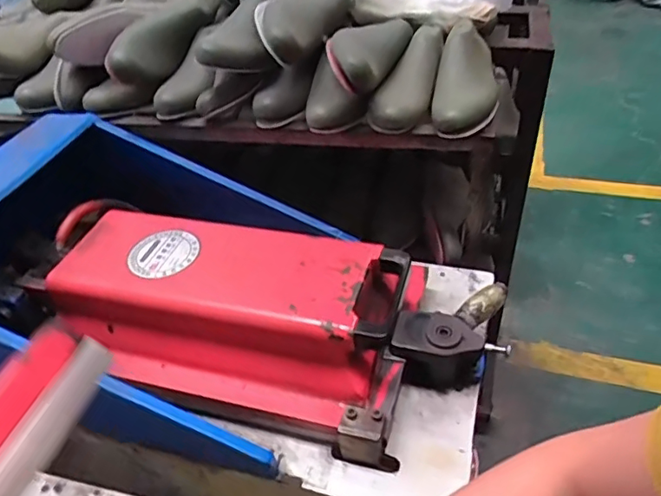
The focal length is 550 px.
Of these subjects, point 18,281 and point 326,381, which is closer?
point 326,381

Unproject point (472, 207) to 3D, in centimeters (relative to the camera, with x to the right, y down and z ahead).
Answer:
(22.9, -6.5, 88.5)

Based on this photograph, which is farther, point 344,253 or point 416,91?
point 416,91

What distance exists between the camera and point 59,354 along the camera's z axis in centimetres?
27.6

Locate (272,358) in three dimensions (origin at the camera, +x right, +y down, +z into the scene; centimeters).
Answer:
(-6.9, 13.3, 65.9)

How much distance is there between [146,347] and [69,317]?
11.9cm

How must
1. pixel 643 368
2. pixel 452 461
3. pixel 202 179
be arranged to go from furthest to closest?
pixel 643 368, pixel 202 179, pixel 452 461

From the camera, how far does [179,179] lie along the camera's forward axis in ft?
2.993

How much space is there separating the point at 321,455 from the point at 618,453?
363mm

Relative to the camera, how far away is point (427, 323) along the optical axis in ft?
2.256

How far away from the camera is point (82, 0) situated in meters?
1.165

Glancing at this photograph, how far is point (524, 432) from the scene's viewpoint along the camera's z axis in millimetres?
1554

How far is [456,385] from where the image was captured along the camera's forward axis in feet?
2.300

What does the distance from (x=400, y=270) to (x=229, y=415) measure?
281mm

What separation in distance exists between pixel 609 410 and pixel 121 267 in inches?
56.63

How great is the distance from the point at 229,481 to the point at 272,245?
0.983 feet

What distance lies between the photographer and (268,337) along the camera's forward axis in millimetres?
649

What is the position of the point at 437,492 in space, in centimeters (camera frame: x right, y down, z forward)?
(11.8, 27.0, 60.3)

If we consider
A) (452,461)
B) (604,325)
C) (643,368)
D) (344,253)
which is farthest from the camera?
(604,325)

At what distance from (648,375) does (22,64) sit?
1803 millimetres

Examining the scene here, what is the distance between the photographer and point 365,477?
2.043 ft

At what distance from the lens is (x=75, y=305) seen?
73.0cm

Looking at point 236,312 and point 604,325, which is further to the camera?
point 604,325
